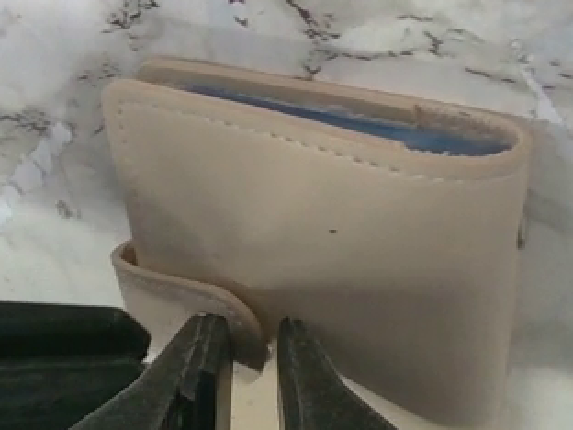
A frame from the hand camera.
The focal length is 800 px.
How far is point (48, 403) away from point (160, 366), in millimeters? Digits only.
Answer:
23
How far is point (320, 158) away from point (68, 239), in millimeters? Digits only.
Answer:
101
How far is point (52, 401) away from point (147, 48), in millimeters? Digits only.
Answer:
69
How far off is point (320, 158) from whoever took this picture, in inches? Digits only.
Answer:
4.9
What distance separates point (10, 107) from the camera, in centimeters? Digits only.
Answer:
18.8
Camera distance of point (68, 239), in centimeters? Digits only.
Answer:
20.4
